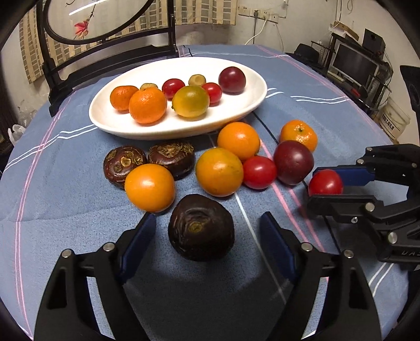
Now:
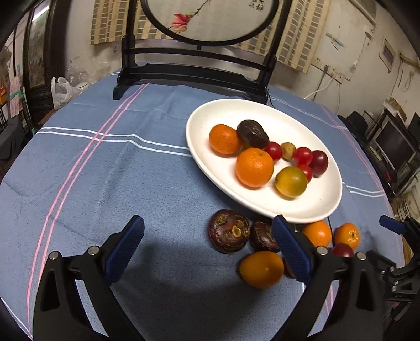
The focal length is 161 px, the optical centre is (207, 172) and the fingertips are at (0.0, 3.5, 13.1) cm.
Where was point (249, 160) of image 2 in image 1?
[133, 99]
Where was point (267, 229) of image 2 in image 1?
[160, 148]
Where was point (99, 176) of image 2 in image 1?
[40, 173]
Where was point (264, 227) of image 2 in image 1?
[156, 148]
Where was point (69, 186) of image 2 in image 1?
[26, 192]
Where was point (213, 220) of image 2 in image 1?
[105, 161]
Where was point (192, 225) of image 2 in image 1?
[99, 175]
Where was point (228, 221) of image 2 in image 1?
[117, 155]
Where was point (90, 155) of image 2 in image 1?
[36, 163]
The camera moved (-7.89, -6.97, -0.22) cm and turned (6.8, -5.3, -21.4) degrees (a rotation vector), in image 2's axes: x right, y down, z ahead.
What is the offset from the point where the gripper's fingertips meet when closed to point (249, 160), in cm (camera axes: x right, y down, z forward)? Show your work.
In image 1: (133, 99)
Lens distortion: too large to triangulate
Estimated depth ≈ 16.8 cm
Right of the camera = (x - centre x) × depth / focal length = (249 - 207) × 16.8 / 161 = 4.4 cm
Down from the camera = (y - centre y) × depth / focal length = (160 - 172) × 16.8 / 161 = -1.3 cm
From the fingertips = (right, down, depth) - fingertips = (4.4, -1.3, 16.8) - (0.0, 3.5, 13.1) = (4.4, -4.8, 3.7) cm
Between the fingers? no
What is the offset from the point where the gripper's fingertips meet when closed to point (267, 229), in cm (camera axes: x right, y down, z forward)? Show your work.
In image 1: (160, 148)
Lens distortion: too large to triangulate
Estimated depth ≈ 14.0 cm
Right of the camera ≈ 5.7 cm
Down from the camera ≈ 5.4 cm
From the fingertips = (right, down, depth) - fingertips = (5.7, 5.4, 14.0) - (0.0, 3.5, 13.1) = (5.7, 1.9, 0.9) cm
Between the fingers? no
